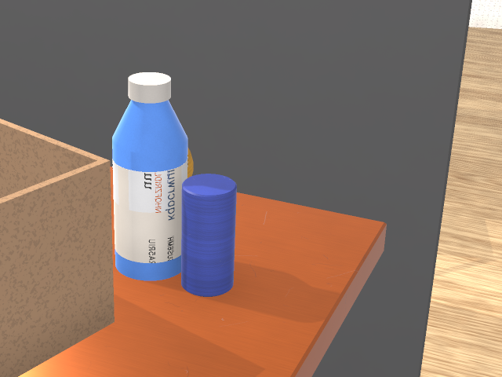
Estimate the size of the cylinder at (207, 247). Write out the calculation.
True size ≈ 8.8 cm
Edges: (206, 296), (209, 174)
Size in pixels = √((209 − 206)² + (296 − 174)²) = 122 px
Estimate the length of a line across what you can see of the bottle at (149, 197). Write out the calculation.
True size ≈ 15.3 cm
Edges: (149, 72), (149, 280)
Size in pixels = 280 − 72 = 208 px
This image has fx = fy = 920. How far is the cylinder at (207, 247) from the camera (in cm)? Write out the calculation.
Depth = focal length × true size / size in pixels = 920 × 8.8 / 122 = 66.4 cm
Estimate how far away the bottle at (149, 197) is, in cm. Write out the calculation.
Depth = focal length × true size / size in pixels = 920 × 15.3 / 208 = 67.7 cm
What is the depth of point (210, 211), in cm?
63.8
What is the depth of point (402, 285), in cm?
108.8
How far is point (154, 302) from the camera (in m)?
0.658
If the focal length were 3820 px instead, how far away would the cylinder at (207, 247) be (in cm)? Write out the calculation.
Depth = focal length × true size / size in pixels = 3820 × 8.8 / 122 = 275.5 cm
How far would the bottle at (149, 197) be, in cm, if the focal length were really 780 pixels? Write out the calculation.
Depth = focal length × true size / size in pixels = 780 × 15.3 / 208 = 57.4 cm
